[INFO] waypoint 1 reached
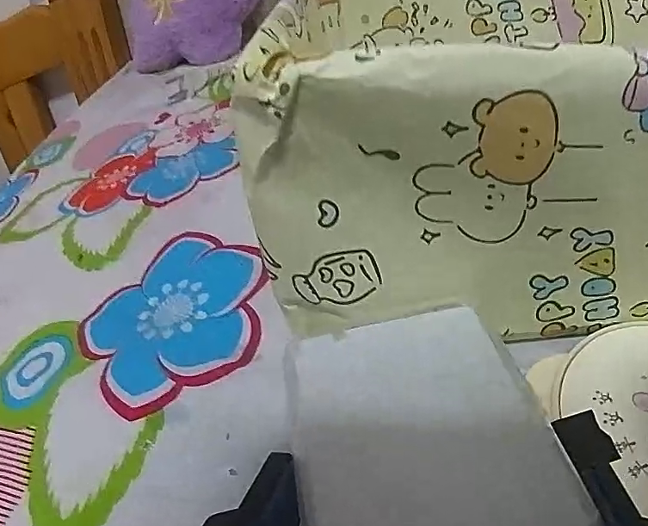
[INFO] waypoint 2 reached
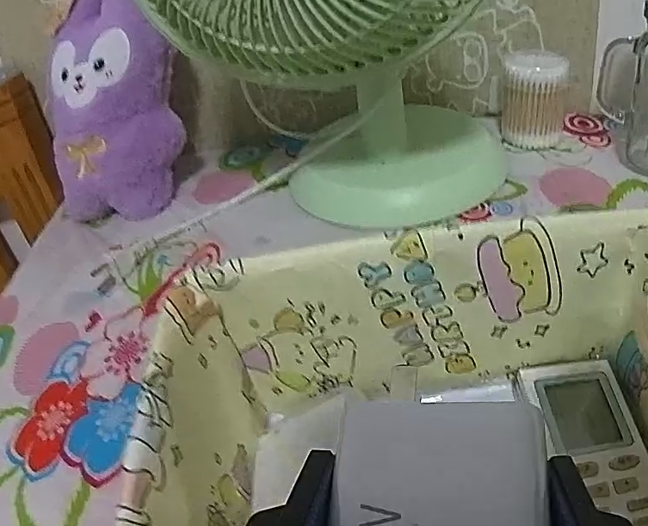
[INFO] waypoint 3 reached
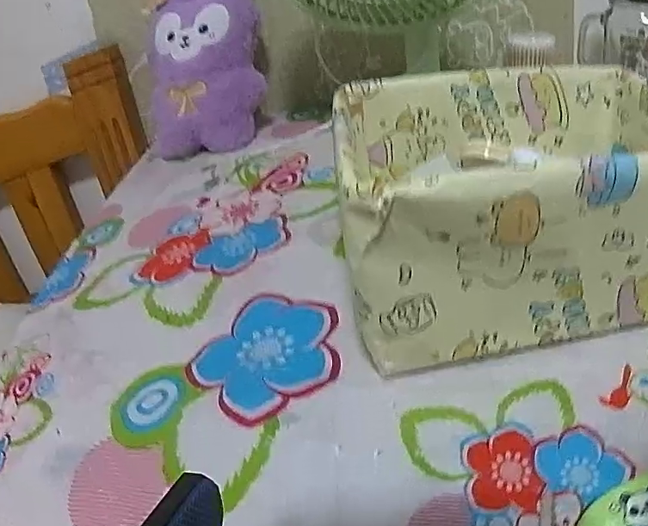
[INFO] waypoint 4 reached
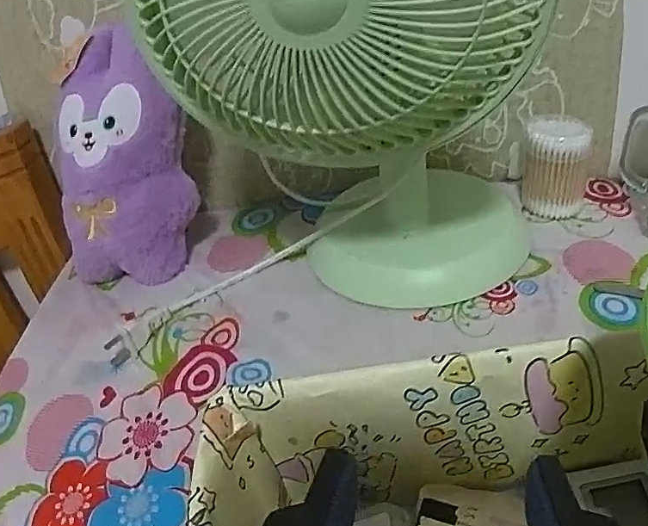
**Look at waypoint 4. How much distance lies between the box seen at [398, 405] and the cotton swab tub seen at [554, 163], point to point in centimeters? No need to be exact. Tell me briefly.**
Just about 29 cm.

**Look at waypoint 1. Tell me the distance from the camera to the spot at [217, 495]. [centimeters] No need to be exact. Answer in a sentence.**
That's 14 cm.

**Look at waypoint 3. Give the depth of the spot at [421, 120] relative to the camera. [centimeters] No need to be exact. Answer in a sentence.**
It's 32 cm away.

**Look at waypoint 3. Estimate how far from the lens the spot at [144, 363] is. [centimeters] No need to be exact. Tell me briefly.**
Roughly 29 cm.

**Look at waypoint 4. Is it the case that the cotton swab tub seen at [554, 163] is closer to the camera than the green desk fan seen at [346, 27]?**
no

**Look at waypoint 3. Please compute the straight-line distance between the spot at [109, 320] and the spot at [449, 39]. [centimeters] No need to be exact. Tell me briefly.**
Straight line: 50 cm.

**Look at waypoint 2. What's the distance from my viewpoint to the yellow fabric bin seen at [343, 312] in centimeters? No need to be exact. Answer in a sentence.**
The camera is 20 cm from the yellow fabric bin seen at [343, 312].

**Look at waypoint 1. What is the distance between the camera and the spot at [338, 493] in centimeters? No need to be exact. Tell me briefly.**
10 cm from the camera.

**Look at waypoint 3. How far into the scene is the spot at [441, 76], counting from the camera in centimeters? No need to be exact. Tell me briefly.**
31 cm from the camera.

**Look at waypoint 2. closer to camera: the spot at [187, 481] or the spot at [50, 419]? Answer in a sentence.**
The nearer one is the spot at [187, 481].

